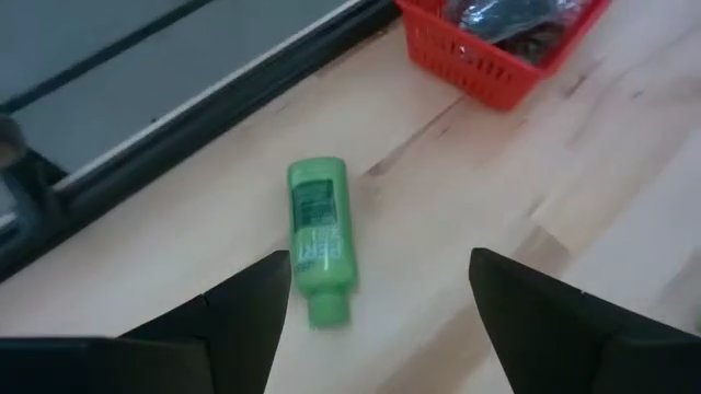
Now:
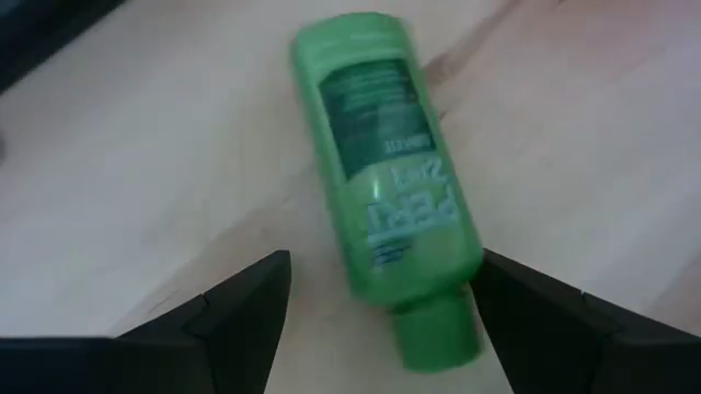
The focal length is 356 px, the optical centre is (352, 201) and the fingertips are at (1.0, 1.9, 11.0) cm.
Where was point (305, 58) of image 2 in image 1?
[292, 177]
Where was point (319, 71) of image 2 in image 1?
[294, 184]
